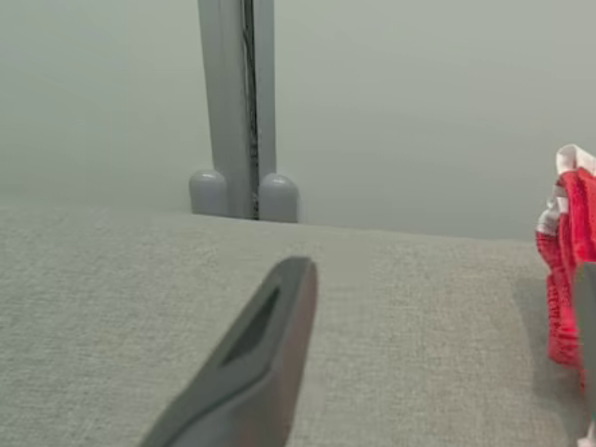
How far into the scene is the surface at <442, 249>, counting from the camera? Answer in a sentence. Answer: The camera sees the surface at <442, 249> at a depth of 0.394m.
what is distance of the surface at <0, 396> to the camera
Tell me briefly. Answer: The depth at the surface at <0, 396> is 0.284m.
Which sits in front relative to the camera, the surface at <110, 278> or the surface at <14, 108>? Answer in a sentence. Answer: Between the surface at <110, 278> and the surface at <14, 108>, the one closer to the camera is the surface at <110, 278>.
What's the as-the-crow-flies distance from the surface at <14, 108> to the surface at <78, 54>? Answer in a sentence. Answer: distance from the surface at <14, 108> to the surface at <78, 54> is roughly 0.094m
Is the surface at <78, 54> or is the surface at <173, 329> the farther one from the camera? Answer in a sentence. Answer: Given the surface at <78, 54> and the surface at <173, 329>, the farther one from the lens is the surface at <78, 54>.
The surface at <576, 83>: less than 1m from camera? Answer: yes
